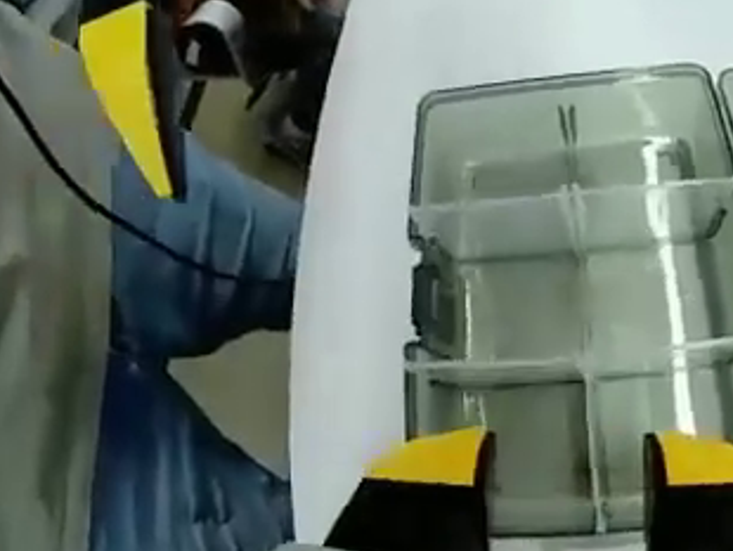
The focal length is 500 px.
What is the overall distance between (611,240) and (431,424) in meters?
0.10

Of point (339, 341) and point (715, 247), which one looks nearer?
point (715, 247)

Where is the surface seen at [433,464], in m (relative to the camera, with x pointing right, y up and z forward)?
(0.011, -0.037, 0.093)

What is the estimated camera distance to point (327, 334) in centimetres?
23.2

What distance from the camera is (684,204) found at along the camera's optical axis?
14.3 cm

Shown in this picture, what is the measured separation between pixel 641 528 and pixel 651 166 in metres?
0.15

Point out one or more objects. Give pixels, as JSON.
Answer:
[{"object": "box thin clear dividers", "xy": [589, 358]}, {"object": "clear plastic box", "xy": [587, 310]}]

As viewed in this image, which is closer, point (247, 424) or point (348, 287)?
point (348, 287)

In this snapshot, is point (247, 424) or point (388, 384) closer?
point (388, 384)

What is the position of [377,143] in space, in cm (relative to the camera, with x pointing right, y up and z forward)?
(0.4, 6.8, 25.4)

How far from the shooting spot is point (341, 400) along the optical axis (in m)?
0.22

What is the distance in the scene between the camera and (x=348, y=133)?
265mm

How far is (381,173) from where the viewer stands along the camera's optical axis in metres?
0.25

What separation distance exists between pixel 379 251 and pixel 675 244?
0.13 metres

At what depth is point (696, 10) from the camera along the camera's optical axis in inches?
7.78

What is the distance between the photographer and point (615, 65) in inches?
8.22

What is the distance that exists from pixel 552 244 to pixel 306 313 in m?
0.12

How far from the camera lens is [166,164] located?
0.344ft
